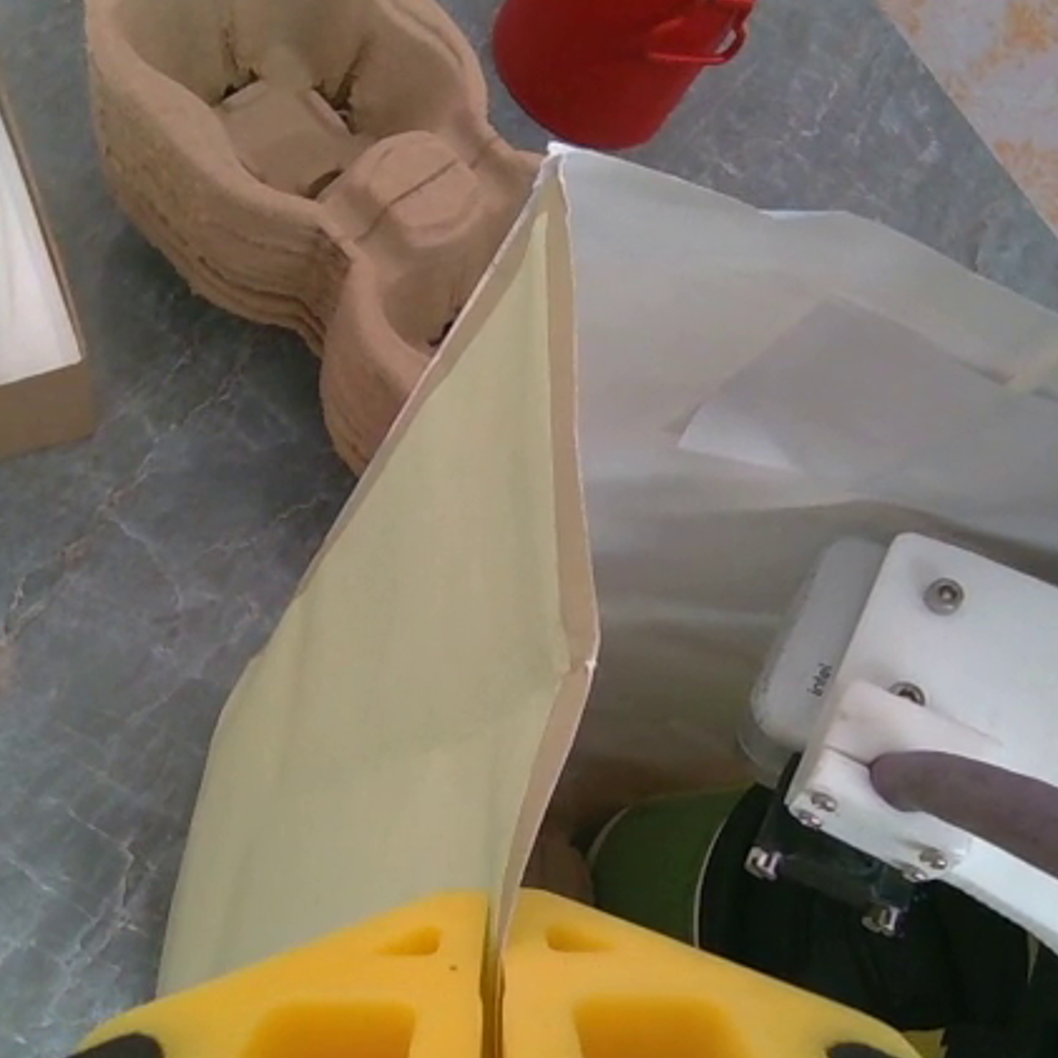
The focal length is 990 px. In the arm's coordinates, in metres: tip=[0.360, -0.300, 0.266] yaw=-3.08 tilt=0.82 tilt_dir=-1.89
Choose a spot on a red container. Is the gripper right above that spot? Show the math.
Red container: pixel (604, 43)
Where the gripper would land: (211, 890)
Offset right in the image ≈ 0.124 m
Offset up in the image ≈ 0.322 m
Image right, in the arm's axes = (cos(yaw), sin(yaw)) = (cos(-3.08), sin(-3.08)) = (-0.998, -0.062)
Image up, in the arm's axes = (-sin(yaw), cos(yaw)) = (0.062, -0.998)
Move = offset right * image right + offset up * image up = 0.124 * (-0.998, -0.062) + 0.322 * (0.062, -0.998) = (-0.104, -0.329) m
Target = tip + move = (0.360, -0.300) + (-0.104, -0.329) = (0.256, -0.629) m
Length of the move = sqrt((-0.104)^2 + (-0.329)^2) = 0.345 m
Lined up (within 0.02 m)? 0.345 >= 0.02, so no
